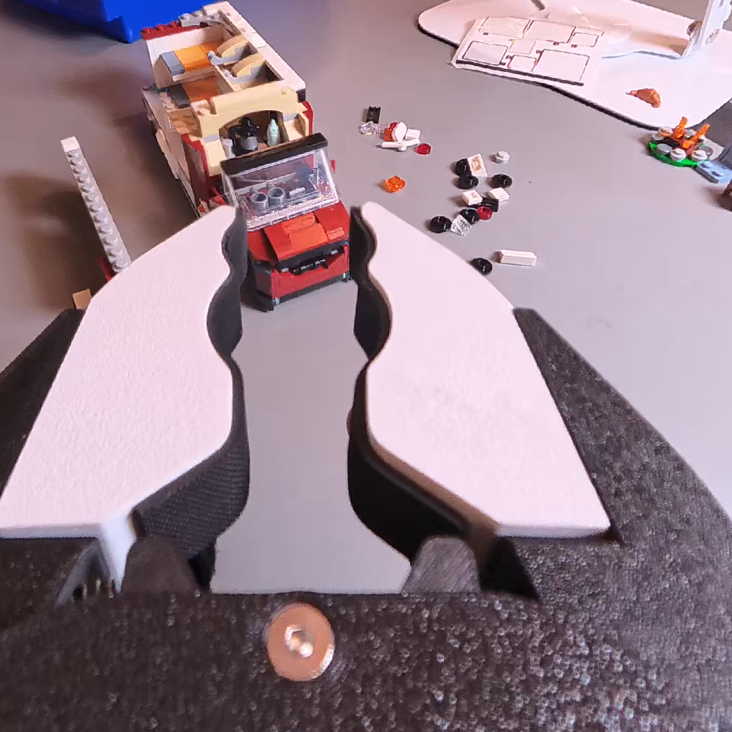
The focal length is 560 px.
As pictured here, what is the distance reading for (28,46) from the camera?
38.2cm

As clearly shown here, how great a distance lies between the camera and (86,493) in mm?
67

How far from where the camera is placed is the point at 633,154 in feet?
1.113

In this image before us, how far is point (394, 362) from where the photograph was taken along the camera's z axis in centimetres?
8.6

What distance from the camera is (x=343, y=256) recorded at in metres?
0.251

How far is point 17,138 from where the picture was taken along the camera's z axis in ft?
1.038

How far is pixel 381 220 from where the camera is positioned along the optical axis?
0.116 meters

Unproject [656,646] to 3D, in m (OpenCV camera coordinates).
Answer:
(0.026, 0.025, 0.063)

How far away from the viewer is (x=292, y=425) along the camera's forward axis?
0.229 m

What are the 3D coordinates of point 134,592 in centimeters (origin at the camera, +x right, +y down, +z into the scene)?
(-2.2, 2.0, 5.7)

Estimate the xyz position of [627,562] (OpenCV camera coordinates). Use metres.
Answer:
(0.027, 0.019, 0.069)

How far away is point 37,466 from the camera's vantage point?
0.068m
